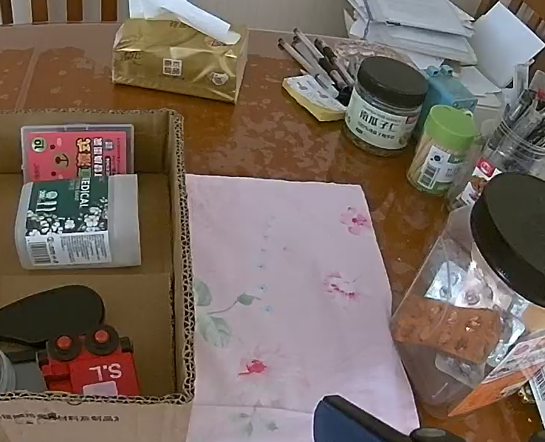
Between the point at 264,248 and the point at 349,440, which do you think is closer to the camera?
the point at 349,440

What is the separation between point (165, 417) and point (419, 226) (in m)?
0.314

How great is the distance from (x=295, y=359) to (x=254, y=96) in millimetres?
316

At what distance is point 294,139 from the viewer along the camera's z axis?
541 mm

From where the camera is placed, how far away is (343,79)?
615mm

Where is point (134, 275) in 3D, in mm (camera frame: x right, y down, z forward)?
(-92, 36, 359)

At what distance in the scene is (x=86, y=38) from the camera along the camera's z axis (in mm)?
620

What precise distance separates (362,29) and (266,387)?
95.3cm

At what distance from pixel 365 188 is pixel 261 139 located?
0.110 m

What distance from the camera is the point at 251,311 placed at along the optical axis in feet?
1.255

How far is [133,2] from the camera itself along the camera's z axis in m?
0.530

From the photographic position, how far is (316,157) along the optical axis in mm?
527

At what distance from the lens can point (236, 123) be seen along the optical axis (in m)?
0.541

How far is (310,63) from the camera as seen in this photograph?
0.641 metres

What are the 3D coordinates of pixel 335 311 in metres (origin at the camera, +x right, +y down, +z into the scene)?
(0.047, 0.065, 0.398)

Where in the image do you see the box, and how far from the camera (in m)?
[183, 280], 0.295 m

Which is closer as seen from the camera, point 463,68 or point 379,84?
point 379,84

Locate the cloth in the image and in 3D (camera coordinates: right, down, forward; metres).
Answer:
(275, 280), at (0.002, 0.043, 0.407)

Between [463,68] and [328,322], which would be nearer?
[328,322]

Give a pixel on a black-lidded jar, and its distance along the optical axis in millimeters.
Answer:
(505, 287), 284 millimeters
